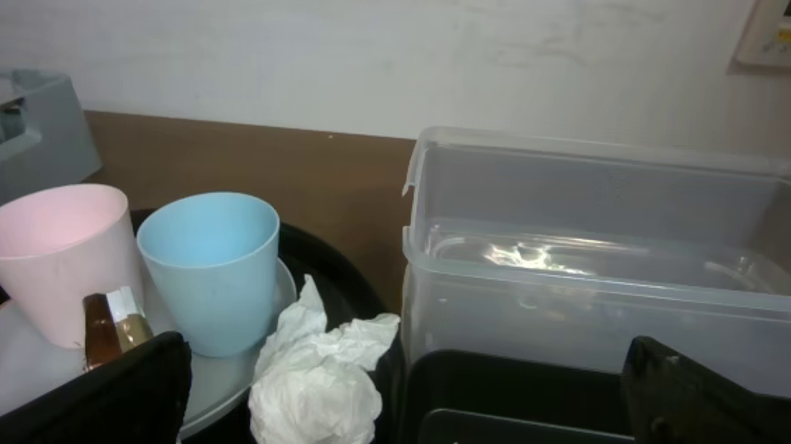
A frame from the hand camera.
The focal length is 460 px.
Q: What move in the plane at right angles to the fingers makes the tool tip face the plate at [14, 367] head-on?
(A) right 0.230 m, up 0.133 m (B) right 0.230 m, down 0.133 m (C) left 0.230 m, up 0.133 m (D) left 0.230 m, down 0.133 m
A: D
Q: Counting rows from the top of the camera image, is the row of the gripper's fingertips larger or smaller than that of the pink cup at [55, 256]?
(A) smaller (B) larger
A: B
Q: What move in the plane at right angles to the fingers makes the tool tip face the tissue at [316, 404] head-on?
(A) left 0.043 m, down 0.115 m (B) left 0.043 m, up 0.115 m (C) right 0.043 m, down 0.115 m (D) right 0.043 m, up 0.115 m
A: A
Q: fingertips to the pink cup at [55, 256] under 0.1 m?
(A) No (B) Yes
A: A
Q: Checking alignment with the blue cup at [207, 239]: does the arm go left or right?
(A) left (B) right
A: A
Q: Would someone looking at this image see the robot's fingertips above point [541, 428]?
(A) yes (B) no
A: A
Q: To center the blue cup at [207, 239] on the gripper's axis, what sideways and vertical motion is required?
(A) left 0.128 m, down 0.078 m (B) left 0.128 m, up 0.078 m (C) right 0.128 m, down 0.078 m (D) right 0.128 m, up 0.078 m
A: A
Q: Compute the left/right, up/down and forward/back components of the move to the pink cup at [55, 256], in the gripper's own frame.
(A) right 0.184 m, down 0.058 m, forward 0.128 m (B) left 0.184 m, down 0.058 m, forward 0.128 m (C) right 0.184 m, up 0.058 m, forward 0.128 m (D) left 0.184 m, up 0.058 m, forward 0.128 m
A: B
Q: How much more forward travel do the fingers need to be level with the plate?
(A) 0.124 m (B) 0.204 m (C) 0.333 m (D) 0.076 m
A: A
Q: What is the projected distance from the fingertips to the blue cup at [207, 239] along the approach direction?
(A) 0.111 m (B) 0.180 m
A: B
